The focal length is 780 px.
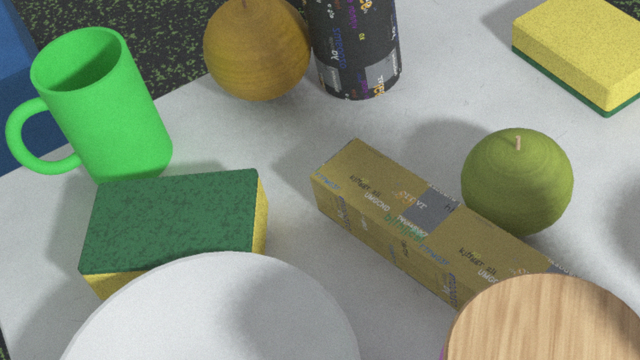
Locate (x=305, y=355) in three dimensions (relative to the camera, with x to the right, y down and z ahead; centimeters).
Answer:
(-0.9, 10.2, 45.0)

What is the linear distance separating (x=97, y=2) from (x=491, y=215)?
6.015 ft

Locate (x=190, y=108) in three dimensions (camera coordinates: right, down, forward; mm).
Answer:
(-103, -56, 618)

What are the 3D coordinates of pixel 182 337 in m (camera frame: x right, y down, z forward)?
(-0.084, 0.096, 0.473)

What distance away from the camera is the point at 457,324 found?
0.308 metres

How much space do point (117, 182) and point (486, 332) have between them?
307 mm

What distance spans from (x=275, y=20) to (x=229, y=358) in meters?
0.241

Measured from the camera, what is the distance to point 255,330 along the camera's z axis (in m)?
0.469

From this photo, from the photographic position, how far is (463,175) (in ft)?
1.561

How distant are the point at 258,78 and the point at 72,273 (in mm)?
189

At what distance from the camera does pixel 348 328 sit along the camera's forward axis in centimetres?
41.8

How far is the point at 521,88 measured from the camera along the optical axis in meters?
0.572

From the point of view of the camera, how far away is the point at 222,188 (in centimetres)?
50.8

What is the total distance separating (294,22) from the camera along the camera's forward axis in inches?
22.36

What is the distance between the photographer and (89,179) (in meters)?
0.587

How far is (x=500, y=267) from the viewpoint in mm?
436
